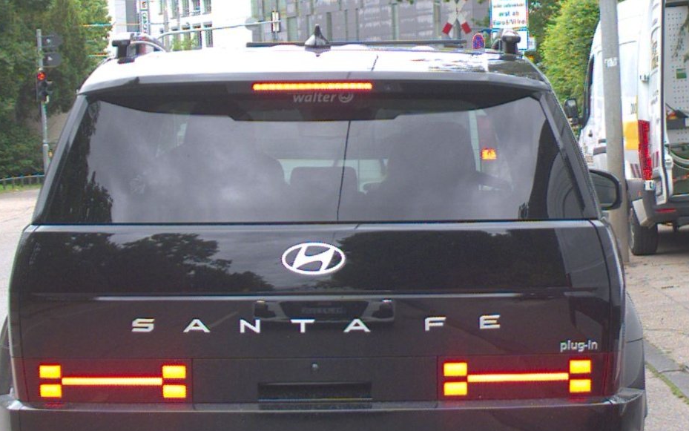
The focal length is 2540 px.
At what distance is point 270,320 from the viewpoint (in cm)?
669

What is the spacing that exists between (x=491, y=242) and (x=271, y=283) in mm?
592

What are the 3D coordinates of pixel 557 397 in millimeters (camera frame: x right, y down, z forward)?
(561, 478, 6711)

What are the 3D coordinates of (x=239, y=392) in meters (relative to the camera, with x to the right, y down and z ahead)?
(-0.28, 0.47, 6.88)

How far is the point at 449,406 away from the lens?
6.66 meters

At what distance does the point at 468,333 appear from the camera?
21.6ft

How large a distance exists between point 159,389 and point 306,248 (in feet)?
1.76

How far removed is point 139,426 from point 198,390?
7.3 inches

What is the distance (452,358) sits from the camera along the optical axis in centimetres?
671

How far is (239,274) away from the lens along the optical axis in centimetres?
674

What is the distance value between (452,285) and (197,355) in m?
0.69

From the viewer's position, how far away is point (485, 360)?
6.63 metres

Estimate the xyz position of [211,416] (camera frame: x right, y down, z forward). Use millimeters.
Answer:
(-347, 523, 6686)

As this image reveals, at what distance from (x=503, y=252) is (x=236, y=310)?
71 centimetres

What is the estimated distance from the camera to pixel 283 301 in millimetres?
6469

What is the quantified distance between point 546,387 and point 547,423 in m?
0.11

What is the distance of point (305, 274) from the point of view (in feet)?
21.3

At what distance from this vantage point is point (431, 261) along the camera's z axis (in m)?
6.67
